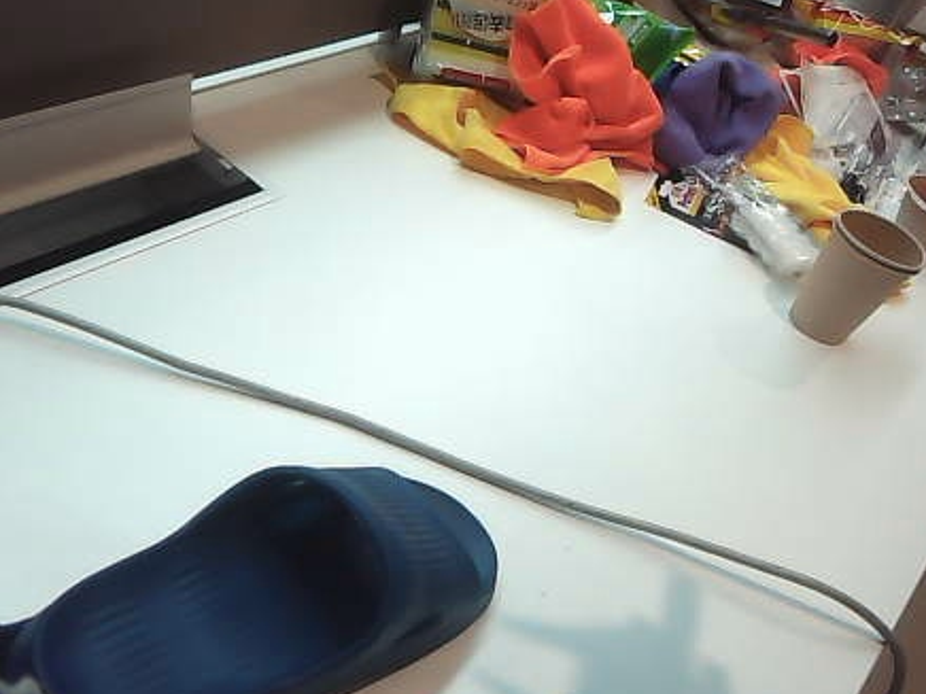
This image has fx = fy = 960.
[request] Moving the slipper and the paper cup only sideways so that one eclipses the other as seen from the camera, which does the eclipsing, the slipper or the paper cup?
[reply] The slipper.
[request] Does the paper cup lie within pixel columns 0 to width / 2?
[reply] No.
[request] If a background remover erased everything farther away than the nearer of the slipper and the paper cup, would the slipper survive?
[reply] Yes.
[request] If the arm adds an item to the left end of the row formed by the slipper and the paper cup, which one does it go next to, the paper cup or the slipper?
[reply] The slipper.
